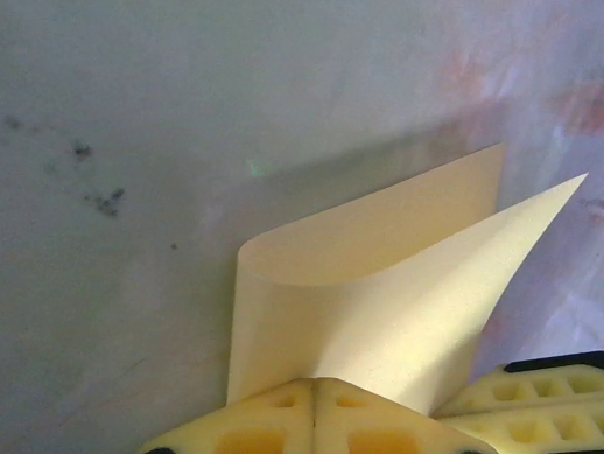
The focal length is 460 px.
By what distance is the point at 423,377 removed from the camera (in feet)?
0.437

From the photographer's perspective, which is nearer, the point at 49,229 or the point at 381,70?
the point at 49,229

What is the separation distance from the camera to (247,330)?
0.078 m

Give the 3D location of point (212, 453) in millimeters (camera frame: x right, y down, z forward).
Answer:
(-13, 32, 65)

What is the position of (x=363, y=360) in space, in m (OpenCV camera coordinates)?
(0.014, 0.031, 0.105)

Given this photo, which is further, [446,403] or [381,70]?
[446,403]

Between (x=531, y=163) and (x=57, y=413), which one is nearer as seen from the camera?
(x=57, y=413)

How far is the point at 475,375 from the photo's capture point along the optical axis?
0.557 ft

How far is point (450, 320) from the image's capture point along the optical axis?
13.4 cm

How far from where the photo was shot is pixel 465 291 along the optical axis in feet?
0.444

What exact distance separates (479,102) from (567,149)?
78 mm

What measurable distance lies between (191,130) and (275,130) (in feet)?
0.049

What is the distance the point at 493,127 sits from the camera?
4.83 inches

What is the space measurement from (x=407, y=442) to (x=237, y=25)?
0.066m

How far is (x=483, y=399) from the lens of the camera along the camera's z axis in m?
0.150

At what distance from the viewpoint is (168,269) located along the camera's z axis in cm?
6.6

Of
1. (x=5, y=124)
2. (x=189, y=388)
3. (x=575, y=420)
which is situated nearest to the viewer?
(x=5, y=124)

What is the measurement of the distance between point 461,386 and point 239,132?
0.133 m

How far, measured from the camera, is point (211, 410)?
8.0 cm

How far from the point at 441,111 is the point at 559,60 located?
0.066m

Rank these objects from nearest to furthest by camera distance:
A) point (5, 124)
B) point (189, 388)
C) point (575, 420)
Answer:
point (5, 124) → point (189, 388) → point (575, 420)

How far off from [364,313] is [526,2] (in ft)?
0.293

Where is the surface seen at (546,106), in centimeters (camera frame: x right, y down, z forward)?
(7.7, -3.8, 14.3)
